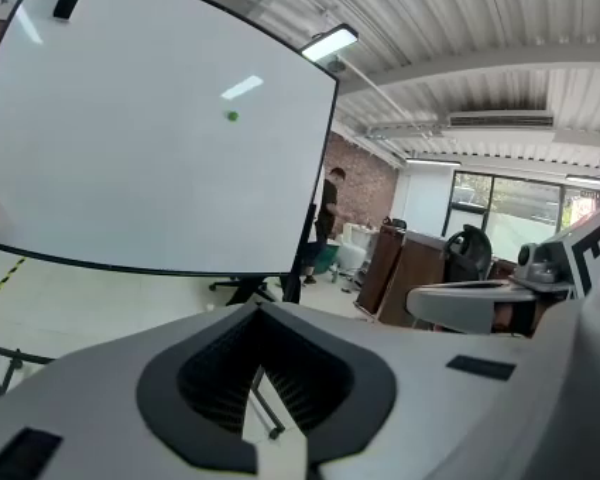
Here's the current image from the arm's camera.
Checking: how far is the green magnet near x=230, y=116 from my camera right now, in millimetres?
576 millimetres or so.
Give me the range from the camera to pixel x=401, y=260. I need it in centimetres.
I'd estimate 210.6 centimetres.
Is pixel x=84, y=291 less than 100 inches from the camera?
Yes.
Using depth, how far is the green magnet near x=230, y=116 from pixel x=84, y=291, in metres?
About 2.010 metres.
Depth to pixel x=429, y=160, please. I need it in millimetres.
It's roughly 4645 millimetres from the lens.
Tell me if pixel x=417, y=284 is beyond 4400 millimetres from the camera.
No.
